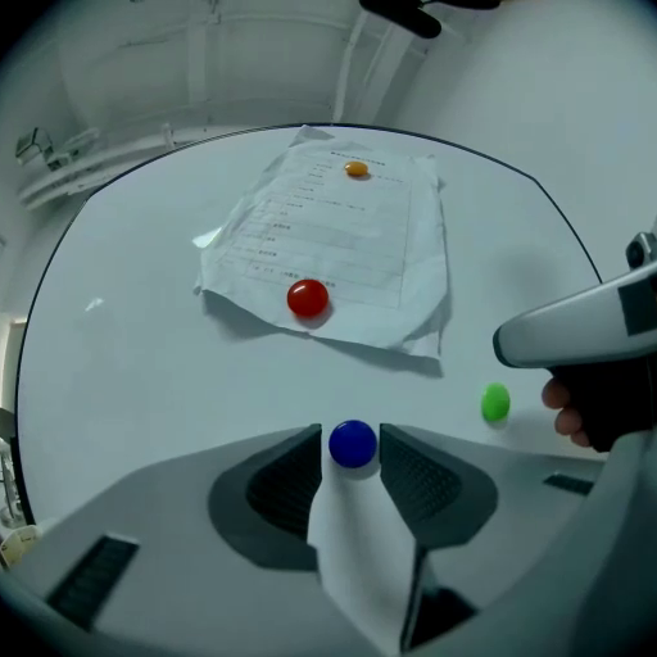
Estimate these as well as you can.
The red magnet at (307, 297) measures 2.8 centimetres across.
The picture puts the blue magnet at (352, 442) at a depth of 10.8 centimetres.
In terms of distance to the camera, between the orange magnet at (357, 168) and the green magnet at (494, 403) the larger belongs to the orange magnet.
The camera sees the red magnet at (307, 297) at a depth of 12.9 centimetres.
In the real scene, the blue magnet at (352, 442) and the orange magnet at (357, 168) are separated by 27.4 centimetres, point to point.
